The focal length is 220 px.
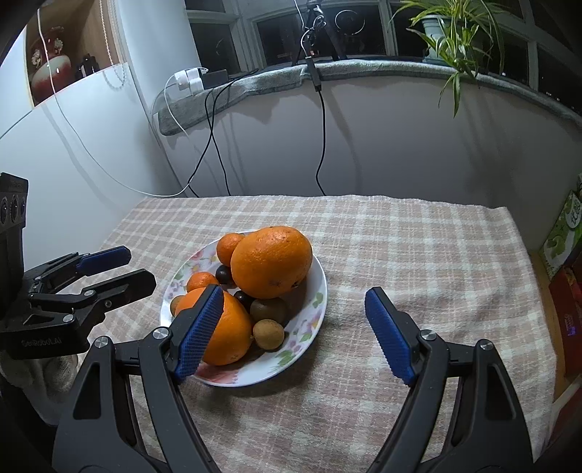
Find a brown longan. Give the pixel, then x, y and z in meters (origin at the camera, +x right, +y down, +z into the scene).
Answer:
(268,333), at (-0.019, 0.082, 0.164)

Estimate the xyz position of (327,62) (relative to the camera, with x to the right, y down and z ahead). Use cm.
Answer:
(6.3, -30.4, 32.2)

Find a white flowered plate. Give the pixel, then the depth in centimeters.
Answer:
(313, 313), 18.2 centimeters

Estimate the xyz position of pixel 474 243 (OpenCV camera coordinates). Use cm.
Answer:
(23.2, 1.8, 21.7)

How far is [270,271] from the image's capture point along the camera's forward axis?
0.550 feet

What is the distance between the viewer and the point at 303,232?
0.298 meters

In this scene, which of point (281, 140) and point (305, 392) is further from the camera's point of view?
point (281, 140)

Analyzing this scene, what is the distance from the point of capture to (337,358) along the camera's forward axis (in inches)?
6.72

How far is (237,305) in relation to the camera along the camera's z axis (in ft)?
0.574

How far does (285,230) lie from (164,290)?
0.210 meters

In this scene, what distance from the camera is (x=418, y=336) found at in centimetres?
7.0

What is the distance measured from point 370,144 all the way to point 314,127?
118 millimetres

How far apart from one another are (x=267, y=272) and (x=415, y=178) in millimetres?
407

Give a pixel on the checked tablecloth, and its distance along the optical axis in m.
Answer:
(418,254), 0.231 m

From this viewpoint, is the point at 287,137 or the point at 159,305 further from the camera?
the point at 287,137

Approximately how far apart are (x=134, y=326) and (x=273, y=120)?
1.471 feet

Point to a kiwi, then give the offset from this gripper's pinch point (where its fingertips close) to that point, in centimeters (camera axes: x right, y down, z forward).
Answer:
[268,309], offset (-2.2, 3.4, 6.1)

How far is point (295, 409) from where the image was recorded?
141 mm

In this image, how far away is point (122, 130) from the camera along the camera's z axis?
16.63 inches

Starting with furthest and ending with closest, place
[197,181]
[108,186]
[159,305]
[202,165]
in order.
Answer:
[197,181] → [202,165] → [108,186] → [159,305]

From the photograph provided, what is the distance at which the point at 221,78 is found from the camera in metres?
0.430
